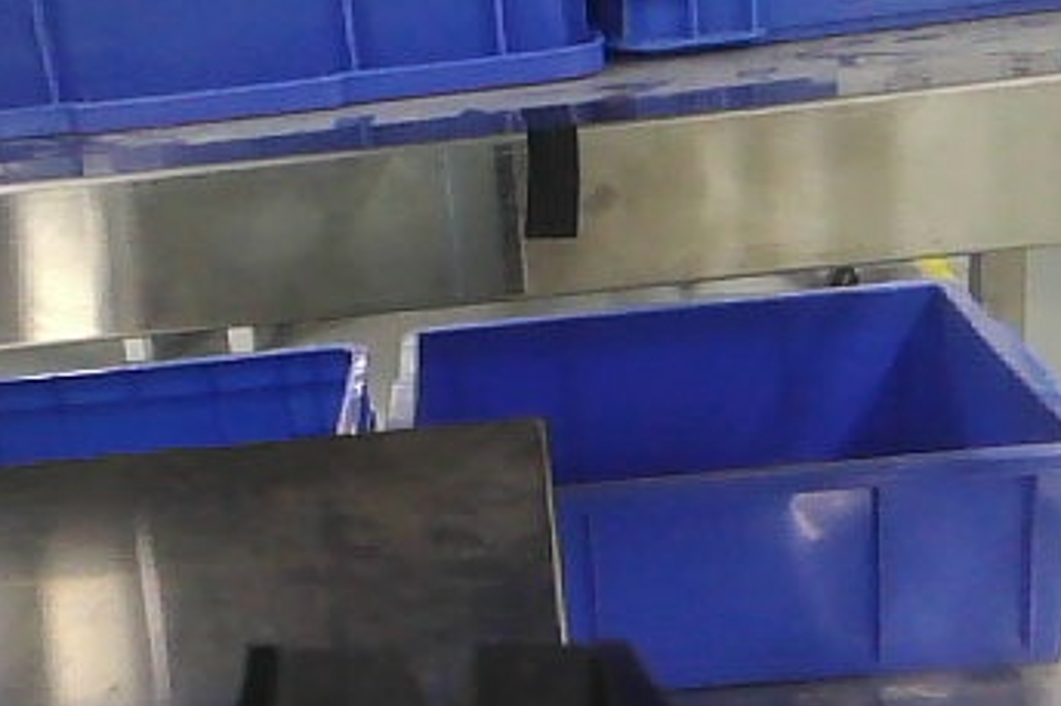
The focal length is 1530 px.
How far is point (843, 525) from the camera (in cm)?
108.8
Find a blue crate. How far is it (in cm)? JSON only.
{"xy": [815, 485], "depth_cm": 107.9}
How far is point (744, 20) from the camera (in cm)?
67.1
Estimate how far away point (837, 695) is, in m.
1.159
